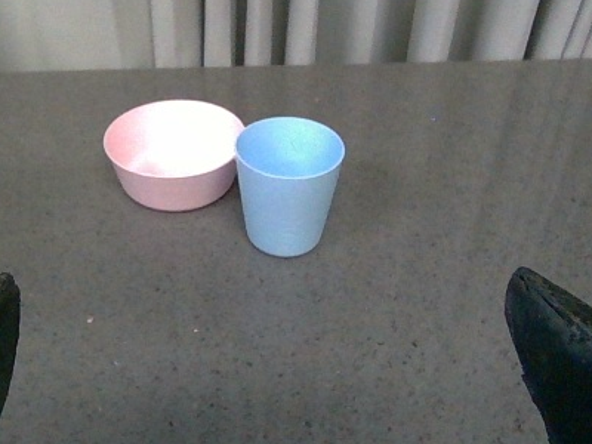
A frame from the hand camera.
[INFO] the pink bowl @ (172, 154) sideways correction (meters; count left as positive): 0.046
[INFO] distance from camera to the pink bowl @ (172, 154) (meters): 0.547
